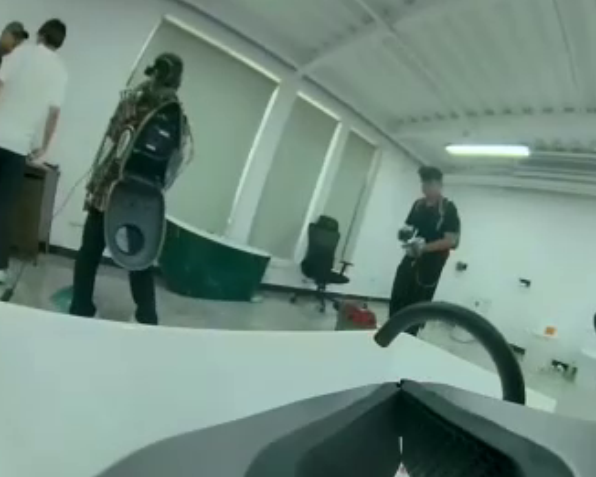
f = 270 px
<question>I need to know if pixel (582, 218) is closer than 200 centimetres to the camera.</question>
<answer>no</answer>
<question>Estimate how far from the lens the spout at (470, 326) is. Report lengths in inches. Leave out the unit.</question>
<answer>9.6</answer>
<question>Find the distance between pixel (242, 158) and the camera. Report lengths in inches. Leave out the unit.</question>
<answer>134.1</answer>
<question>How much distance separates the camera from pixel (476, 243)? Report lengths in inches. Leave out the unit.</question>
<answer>153.3</answer>
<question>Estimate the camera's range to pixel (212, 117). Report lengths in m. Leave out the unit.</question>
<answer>3.138</answer>
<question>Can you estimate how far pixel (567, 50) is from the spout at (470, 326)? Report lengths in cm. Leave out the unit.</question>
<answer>273.7</answer>
